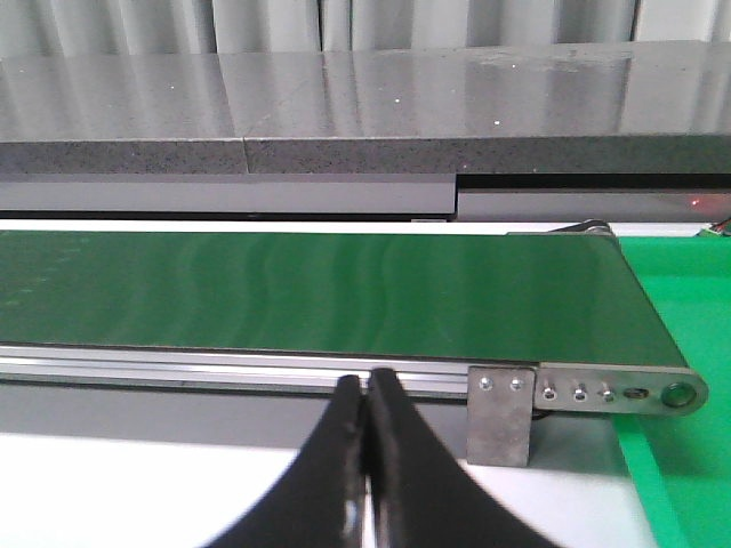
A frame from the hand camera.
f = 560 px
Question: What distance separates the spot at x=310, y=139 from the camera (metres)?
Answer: About 0.543 metres

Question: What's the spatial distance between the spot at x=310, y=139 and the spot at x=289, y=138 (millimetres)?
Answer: About 21 millimetres

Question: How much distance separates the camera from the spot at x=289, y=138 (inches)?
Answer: About 21.5 inches

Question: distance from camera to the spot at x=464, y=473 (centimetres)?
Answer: About 7.7 centimetres

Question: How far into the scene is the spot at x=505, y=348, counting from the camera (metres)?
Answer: About 0.290 metres

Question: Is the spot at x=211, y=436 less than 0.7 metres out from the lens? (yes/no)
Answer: Yes

